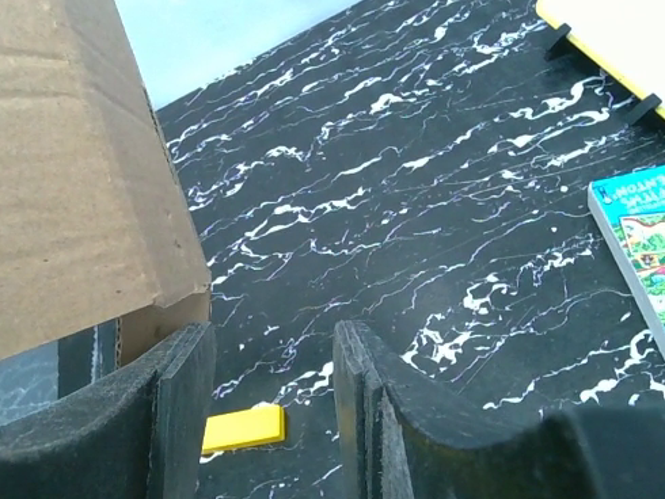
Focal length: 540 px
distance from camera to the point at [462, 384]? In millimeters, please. ~437 mm
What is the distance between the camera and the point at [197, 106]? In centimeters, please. ~83.3 cm
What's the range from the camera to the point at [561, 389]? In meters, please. ~0.412 m
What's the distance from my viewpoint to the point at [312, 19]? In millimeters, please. ~861 mm
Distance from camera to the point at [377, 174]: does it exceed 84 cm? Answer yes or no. no
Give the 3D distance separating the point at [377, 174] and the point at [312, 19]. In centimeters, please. ~38.3 cm
